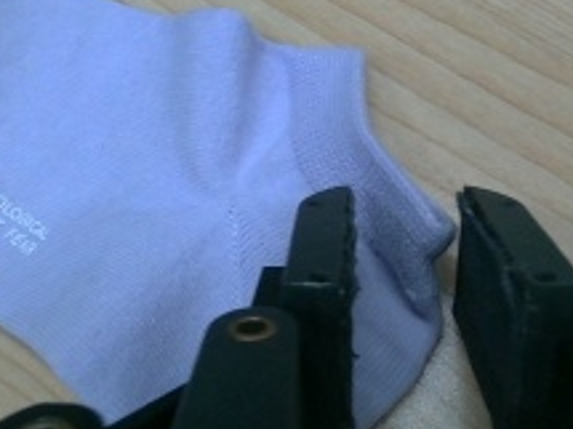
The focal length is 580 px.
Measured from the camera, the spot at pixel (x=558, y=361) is 68 mm away.
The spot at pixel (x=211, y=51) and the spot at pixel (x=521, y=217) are 80 mm apart.
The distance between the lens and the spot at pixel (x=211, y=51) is 131 mm.
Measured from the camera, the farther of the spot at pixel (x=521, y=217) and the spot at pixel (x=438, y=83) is the spot at pixel (x=438, y=83).
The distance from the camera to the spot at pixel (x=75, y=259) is 122 mm.
